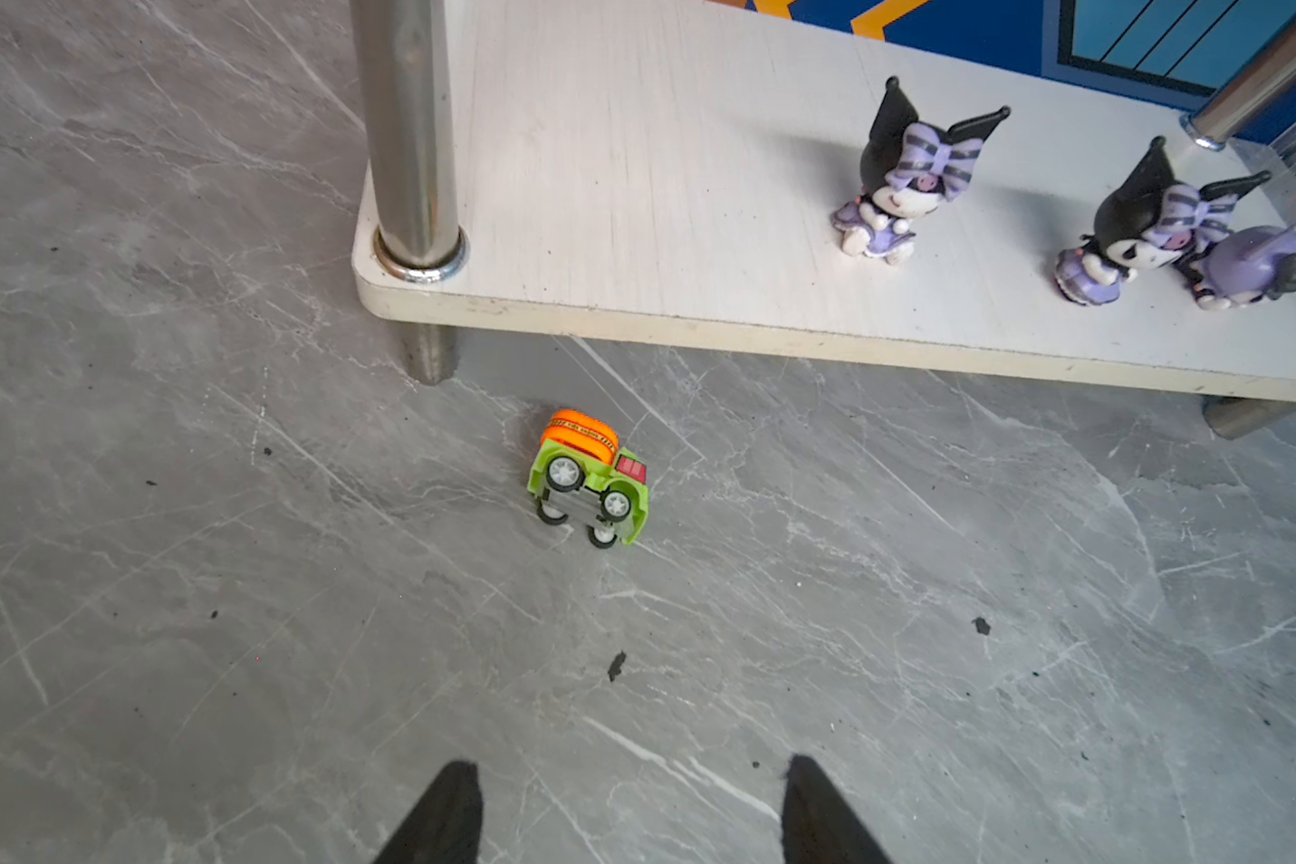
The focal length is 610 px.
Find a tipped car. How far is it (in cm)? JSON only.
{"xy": [588, 477], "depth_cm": 22.9}
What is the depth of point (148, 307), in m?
0.246
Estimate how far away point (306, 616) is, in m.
0.211
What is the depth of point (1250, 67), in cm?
35.6
